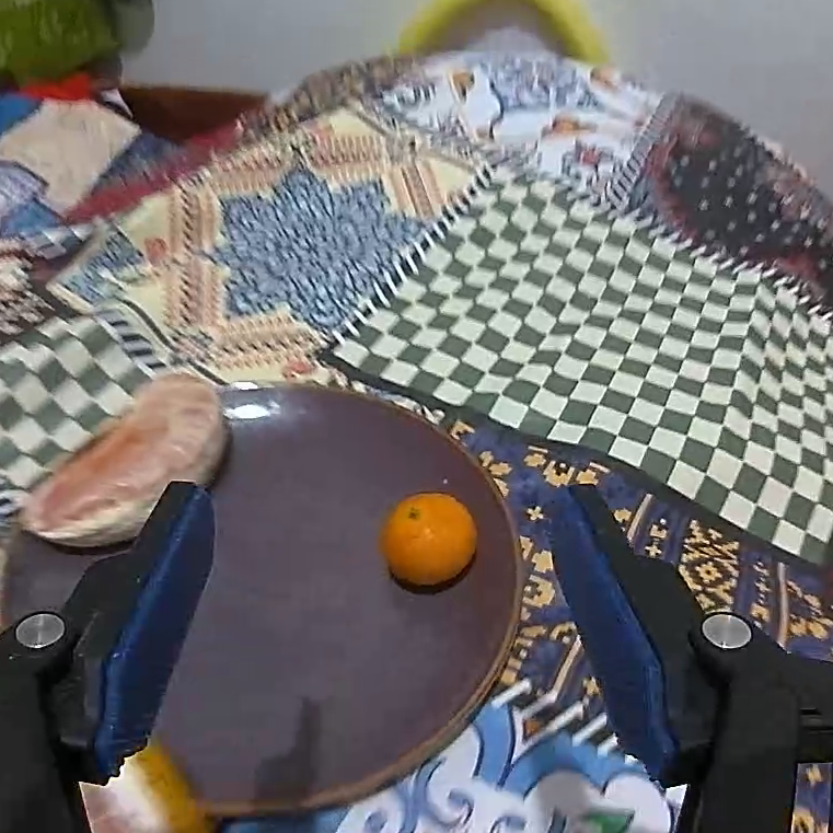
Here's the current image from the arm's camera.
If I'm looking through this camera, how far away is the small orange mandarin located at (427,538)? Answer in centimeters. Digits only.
22.5
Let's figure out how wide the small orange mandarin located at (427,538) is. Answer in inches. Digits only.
1.3
